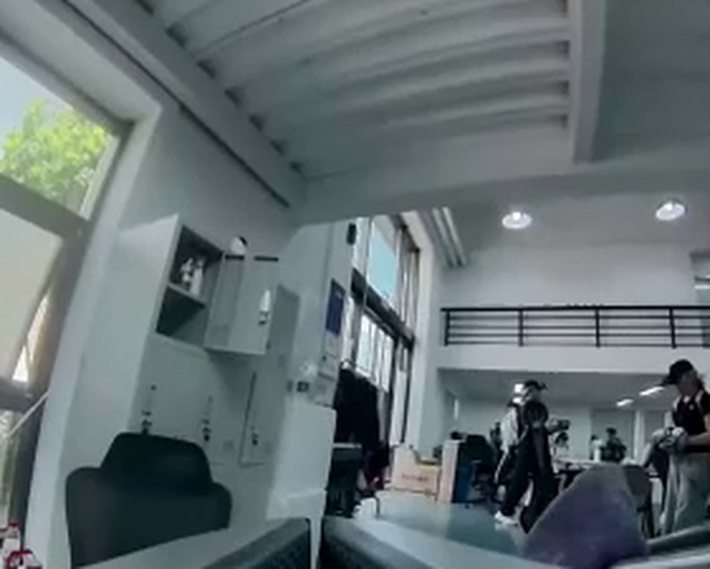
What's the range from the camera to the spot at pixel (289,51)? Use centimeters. 193.2 centimeters
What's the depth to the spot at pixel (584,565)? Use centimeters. 16.1 centimeters
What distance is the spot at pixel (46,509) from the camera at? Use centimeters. 112.7 centimeters
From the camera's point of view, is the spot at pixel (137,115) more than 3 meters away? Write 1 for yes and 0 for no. 0
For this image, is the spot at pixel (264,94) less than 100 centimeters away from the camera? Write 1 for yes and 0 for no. 0
